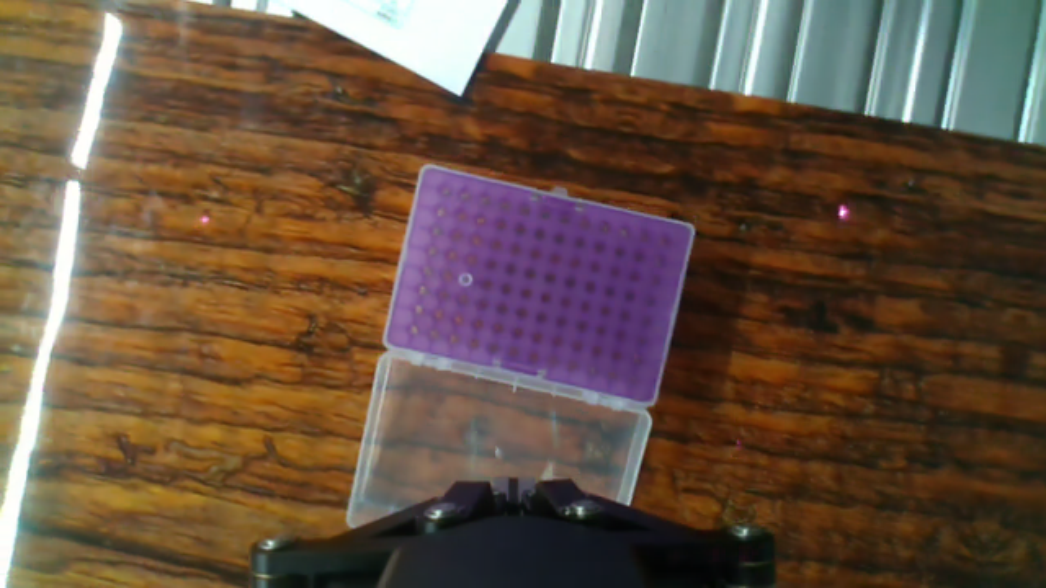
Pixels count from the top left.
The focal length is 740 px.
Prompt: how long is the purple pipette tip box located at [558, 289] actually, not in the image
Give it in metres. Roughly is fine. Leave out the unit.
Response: 0.12

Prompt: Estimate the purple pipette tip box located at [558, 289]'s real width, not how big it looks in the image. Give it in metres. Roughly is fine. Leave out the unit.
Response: 0.08

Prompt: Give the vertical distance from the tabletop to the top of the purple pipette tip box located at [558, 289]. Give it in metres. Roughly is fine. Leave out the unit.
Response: 0.05

